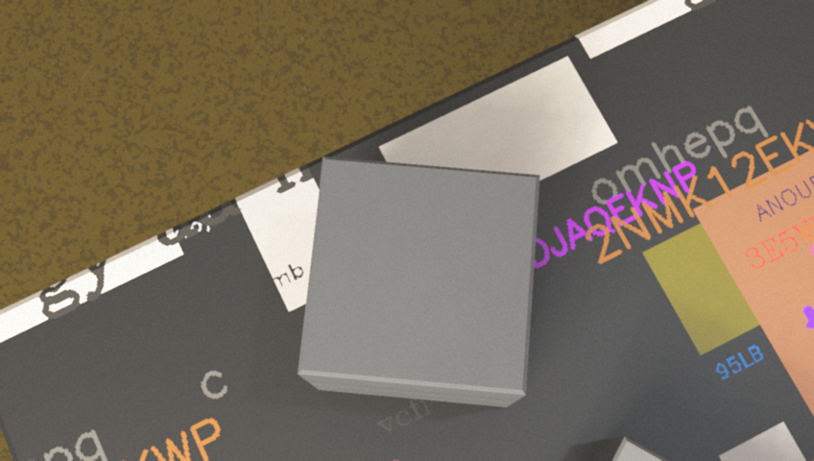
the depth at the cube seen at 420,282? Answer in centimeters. 22.0 centimeters
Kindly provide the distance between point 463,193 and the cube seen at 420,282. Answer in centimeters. 2.3 centimeters
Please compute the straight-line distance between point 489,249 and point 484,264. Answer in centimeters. 0.4 centimeters
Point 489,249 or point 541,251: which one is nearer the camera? point 489,249
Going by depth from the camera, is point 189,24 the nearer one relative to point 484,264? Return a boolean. false
